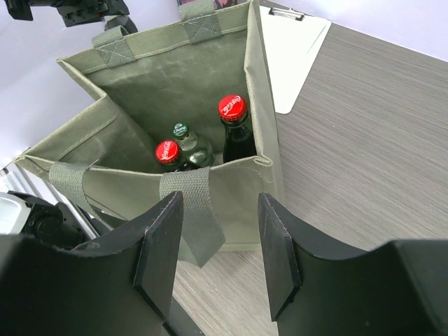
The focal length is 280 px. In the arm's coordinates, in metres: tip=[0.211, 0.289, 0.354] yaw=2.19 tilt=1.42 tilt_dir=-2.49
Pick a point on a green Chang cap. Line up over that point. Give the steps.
Green Chang cap: at (180, 131)
Where the gripper would land: (268, 286)
Error right in the image ≈ -0.098 m
Error up in the image ≈ 0.188 m
Image right, in the arm's axes = (cos(yaw), sin(yaw)) = (cos(2.19), sin(2.19)) = (-0.580, 0.814)
Image up, in the arm's axes = (-sin(yaw), cos(yaw)) = (-0.814, -0.580)
Move = error right * image right + error up * image up = -0.098 * (-0.580, 0.814) + 0.188 * (-0.814, -0.580) = (-0.096, -0.189) m
New position = tip + move = (0.211, 0.289) + (-0.096, -0.189) = (0.115, 0.100) m
Length of the move = sqrt((-0.096)^2 + (-0.189)^2) = 0.212 m
Already lined up (within 0.02 m)? 0.212 >= 0.02, so no
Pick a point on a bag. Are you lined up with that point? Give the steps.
Bag: at (152, 80)
Where the gripper would land: (268, 286)
Error right in the image ≈ -0.118 m
Error up in the image ≈ 0.228 m
Image right, in the arm's axes = (cos(yaw), sin(yaw)) = (cos(2.19), sin(2.19)) = (-0.580, 0.814)
Image up, in the arm's axes = (-sin(yaw), cos(yaw)) = (-0.814, -0.580)
Move = error right * image right + error up * image up = -0.118 * (-0.580, 0.814) + 0.228 * (-0.814, -0.580) = (-0.117, -0.228) m
New position = tip + move = (0.211, 0.289) + (-0.117, -0.228) = (0.094, 0.061) m
Length of the move = sqrt((-0.117)^2 + (-0.228)^2) = 0.256 m
Lined up (within 0.02 m)? 0.256 >= 0.02, so no
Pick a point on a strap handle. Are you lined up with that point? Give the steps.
Strap handle: at (198, 15)
Where the gripper would land: (268, 286)
Error right in the image ≈ -0.035 m
Error up in the image ≈ 0.236 m
Image right, in the arm's axes = (cos(yaw), sin(yaw)) = (cos(2.19), sin(2.19)) = (-0.580, 0.814)
Image up, in the arm's axes = (-sin(yaw), cos(yaw)) = (-0.814, -0.580)
Move = error right * image right + error up * image up = -0.035 * (-0.580, 0.814) + 0.236 * (-0.814, -0.580) = (-0.172, -0.165) m
New position = tip + move = (0.211, 0.289) + (-0.172, -0.165) = (0.039, 0.124) m
Length of the move = sqrt((-0.172)^2 + (-0.165)^2) = 0.238 m
Lined up (within 0.02 m)? 0.238 >= 0.02, so no
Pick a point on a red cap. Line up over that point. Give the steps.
Red cap: at (232, 106)
Where the gripper would land: (268, 286)
Error right in the image ≈ -0.001 m
Error up in the image ≈ 0.115 m
Image right, in the arm's axes = (cos(yaw), sin(yaw)) = (cos(2.19), sin(2.19)) = (-0.580, 0.814)
Image up, in the arm's axes = (-sin(yaw), cos(yaw)) = (-0.814, -0.580)
Move = error right * image right + error up * image up = -0.001 * (-0.580, 0.814) + 0.115 * (-0.814, -0.580) = (-0.093, -0.068) m
New position = tip + move = (0.211, 0.289) + (-0.093, -0.068) = (0.118, 0.221) m
Length of the move = sqrt((-0.093)^2 + (-0.068)^2) = 0.115 m
Already lined up (within 0.02 m)? 0.115 >= 0.02, so no
